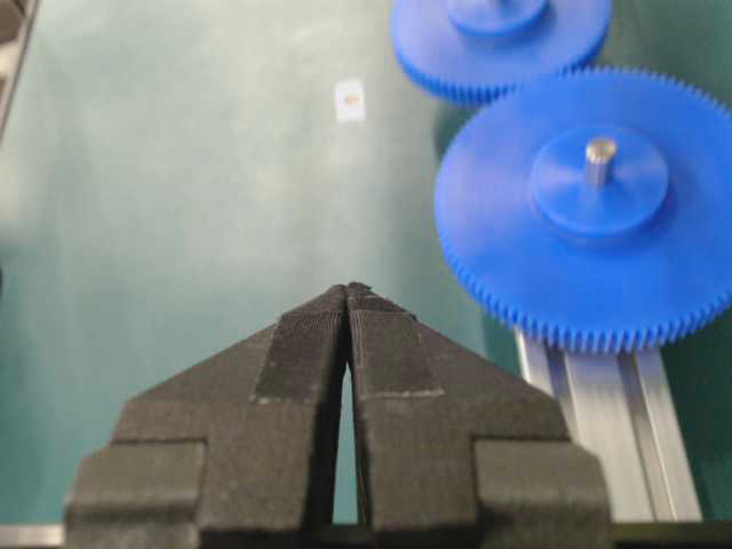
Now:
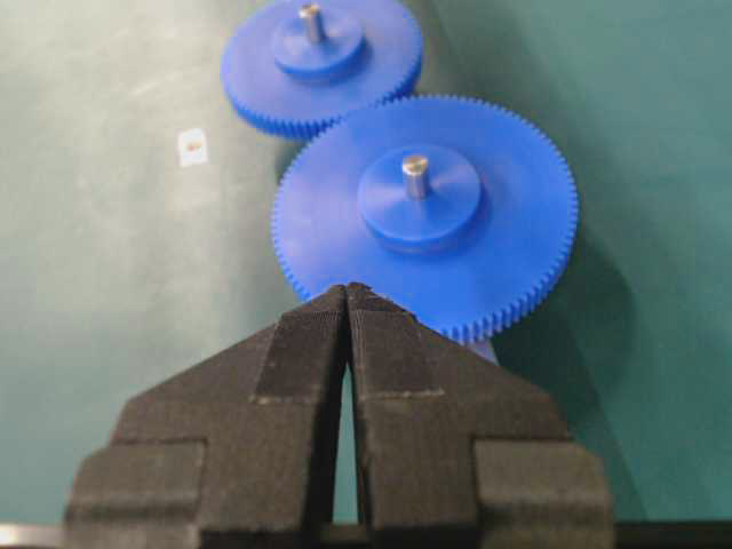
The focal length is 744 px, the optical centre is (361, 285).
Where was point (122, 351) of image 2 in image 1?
[267, 307]
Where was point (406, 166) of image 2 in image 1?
[591, 150]
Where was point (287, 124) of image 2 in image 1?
[457, 88]
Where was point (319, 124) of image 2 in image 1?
[491, 90]
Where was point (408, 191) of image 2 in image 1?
[588, 177]
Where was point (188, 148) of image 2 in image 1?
[345, 101]
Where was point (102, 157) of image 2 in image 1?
[259, 103]
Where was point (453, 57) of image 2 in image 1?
[640, 21]
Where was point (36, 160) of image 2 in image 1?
[194, 101]
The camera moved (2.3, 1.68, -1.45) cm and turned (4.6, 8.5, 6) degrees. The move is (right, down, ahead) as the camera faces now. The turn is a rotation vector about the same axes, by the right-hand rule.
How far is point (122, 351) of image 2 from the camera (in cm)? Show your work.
Match in image 1: (267, 307)
Lens distortion: small
Without the rotation = (267, 307) rotated by (-4.6, -8.5, -6) degrees = (157, 385)
Parallax in x = 157 - 122 = 35 px
Pixels from centre = 157 - 361 = -204 px
Depth = (focal length · move right - pixels from centre · move ahead) / parallax = (744 · 2.3 - (-204) · (-1.45)) / 35 = (1711.2 - 295.8) / 35 = 1415.4 / 35 = 40.4 cm
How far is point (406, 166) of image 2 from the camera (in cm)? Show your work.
Match in image 1: (591, 150)
Lens distortion: small
Without the rotation = (591, 150) rotated by (-4.6, -8.5, -6) degrees = (461, 198)
Parallax in x = 461 - 406 = 55 px
Pixels from centre = 461 - 361 = 100 px
Depth = (focal length · move right - pixels from centre · move ahead) / parallax = (744 · 2.3 - 100 · (-1.45)) / 55 = (1711.2 - (-145)) / 55 = 1856.2 / 55 = 33.7 cm
